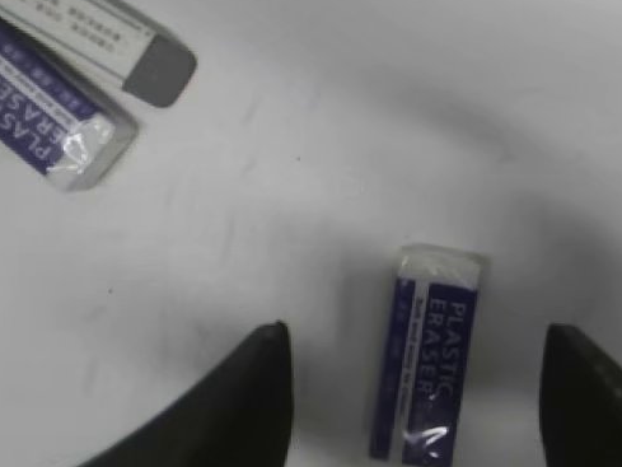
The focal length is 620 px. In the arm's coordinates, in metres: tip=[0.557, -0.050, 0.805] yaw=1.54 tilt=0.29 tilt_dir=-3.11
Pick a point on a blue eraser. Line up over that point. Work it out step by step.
Blue eraser: at (428, 356)
Going straight down, the gripper lands at: (416, 349)
Error right in the picture ≈ 0.002 m
Error up in the picture ≈ -0.002 m
Picture right, in the arm's axes = (cos(yaw), sin(yaw)) = (cos(1.54), sin(1.54)) = (0.031, 1.000)
Picture up, in the arm's axes = (-sin(yaw), cos(yaw)) = (-1.000, 0.031)
Move = error right × picture right + error up × picture up = 0.002 × (0.031, 1.000) + (-0.002) × (-1.000, 0.031) = (0.002, 0.002) m
Goal = tip + move = (0.557, -0.050) + (0.002, 0.002) = (0.559, -0.048) m
Length of the move = √(0.002² + 0.002²) = 0.003 m
Lined up already (within 0.02 m)? 0.003 < 0.02, so yes
